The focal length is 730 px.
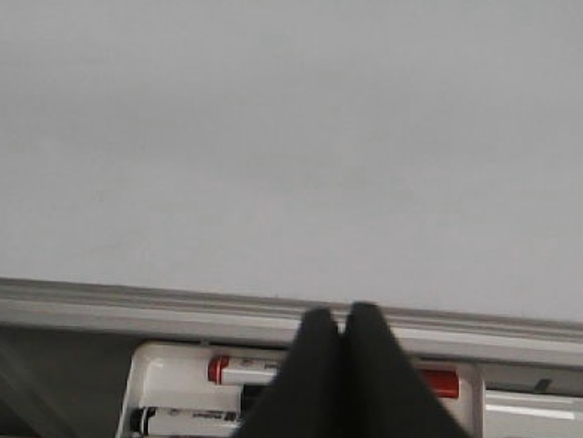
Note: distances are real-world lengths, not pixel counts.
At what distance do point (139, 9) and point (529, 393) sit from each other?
0.33m

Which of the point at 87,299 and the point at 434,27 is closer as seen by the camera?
the point at 434,27

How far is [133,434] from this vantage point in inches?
16.44

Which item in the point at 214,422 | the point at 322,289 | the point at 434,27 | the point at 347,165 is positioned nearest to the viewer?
the point at 434,27

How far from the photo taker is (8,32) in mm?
255

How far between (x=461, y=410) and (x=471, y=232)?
190 mm

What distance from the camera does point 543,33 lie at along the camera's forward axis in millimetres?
229

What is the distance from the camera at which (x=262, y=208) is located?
0.27 m

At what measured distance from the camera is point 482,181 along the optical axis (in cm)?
25.6

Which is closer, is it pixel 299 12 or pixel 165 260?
pixel 299 12

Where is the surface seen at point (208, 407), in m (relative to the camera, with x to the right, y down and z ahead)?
(-0.046, 0.106, 0.429)

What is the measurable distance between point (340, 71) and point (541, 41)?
0.220 ft

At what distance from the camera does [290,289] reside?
0.29m

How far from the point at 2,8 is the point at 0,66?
21mm

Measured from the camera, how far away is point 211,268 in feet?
0.94

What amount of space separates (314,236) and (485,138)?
73mm

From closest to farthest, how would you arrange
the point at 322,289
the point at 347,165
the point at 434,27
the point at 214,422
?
the point at 434,27 < the point at 347,165 < the point at 322,289 < the point at 214,422

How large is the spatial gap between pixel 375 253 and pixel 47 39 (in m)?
0.14

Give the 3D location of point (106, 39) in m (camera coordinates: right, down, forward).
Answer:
(-0.062, -0.061, 0.251)

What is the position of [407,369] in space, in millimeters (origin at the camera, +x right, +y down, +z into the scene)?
(15, 19, 93)

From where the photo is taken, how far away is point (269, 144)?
260 millimetres

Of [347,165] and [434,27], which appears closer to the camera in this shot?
[434,27]

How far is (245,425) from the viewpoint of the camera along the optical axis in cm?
8.3
